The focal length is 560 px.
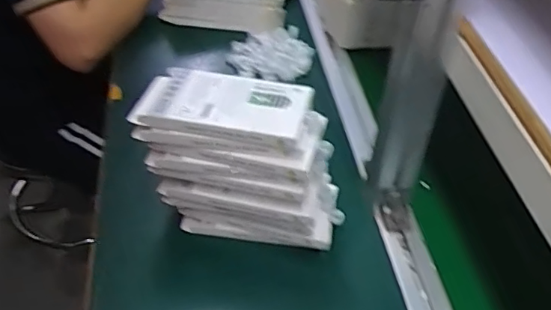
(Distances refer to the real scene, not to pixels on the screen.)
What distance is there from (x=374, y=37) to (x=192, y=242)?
0.407m

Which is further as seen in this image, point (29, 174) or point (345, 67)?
point (29, 174)

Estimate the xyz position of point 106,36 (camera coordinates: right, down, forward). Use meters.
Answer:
(-0.236, -0.166, 0.781)

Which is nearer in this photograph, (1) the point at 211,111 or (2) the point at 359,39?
(1) the point at 211,111

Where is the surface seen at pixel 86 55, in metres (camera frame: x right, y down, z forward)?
(-0.249, -0.132, 0.739)

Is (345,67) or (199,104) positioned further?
(345,67)

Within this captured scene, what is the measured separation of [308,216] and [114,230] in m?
0.214

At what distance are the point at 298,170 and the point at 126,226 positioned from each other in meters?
0.218

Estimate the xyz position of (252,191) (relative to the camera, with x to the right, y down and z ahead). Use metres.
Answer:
(-0.021, 0.033, 0.508)

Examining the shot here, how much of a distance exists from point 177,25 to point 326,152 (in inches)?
16.96

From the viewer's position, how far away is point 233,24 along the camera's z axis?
2.732ft

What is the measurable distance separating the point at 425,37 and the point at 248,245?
26.5 centimetres

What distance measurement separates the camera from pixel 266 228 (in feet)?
1.797

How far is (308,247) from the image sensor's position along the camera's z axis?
557 millimetres

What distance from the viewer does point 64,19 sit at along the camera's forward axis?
729mm

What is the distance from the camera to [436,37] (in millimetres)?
473

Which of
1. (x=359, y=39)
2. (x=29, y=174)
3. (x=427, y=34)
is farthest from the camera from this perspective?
(x=29, y=174)

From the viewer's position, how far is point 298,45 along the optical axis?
79.8cm

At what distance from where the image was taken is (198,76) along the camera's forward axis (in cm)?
52.0

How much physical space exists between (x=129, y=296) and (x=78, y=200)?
834 mm

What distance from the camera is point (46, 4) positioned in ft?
2.379

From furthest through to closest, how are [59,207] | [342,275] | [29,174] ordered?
[59,207], [29,174], [342,275]

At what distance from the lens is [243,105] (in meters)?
0.489
